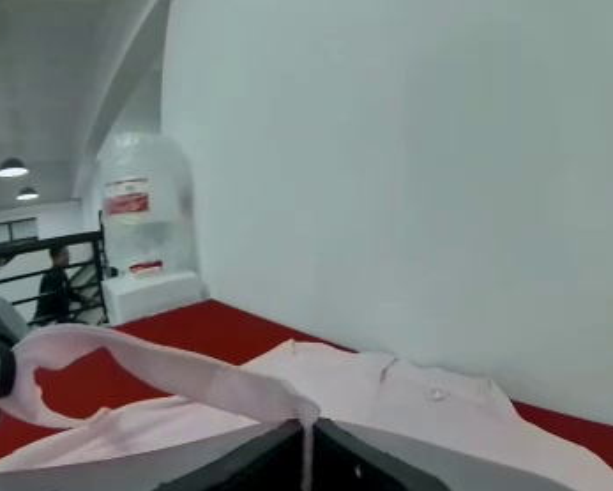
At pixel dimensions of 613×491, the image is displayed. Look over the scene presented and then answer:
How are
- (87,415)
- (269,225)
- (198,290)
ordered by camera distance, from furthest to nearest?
(198,290), (269,225), (87,415)

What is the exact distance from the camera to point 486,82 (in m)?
0.31

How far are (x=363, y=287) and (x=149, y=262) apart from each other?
65.6 centimetres

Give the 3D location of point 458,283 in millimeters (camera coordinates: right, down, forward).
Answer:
(224, 50, 360)

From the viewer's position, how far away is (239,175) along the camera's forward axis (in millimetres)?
688

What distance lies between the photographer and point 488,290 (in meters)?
0.33

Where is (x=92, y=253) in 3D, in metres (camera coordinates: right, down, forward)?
(-1.672, 0.005, 1.781)

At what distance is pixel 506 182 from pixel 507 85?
136mm

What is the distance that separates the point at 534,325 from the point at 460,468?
0.736 feet

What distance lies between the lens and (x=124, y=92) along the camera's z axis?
1815 mm

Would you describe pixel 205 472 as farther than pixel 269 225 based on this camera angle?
No

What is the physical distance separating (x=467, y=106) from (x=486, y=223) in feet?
0.55

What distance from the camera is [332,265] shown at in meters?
0.51

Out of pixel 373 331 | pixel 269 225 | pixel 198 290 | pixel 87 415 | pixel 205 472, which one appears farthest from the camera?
pixel 198 290

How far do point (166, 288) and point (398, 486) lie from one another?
2.757 feet

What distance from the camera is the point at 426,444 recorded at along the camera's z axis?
0.703ft

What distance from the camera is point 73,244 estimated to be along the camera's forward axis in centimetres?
161.1

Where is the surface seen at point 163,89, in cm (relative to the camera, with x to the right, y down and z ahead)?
(-60.1, -68.9, 102.0)

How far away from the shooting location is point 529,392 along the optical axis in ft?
0.92

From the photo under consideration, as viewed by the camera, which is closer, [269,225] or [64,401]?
[64,401]

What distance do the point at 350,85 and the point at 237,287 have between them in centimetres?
56.2

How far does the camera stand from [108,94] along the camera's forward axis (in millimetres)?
1766

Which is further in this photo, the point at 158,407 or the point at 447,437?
the point at 158,407
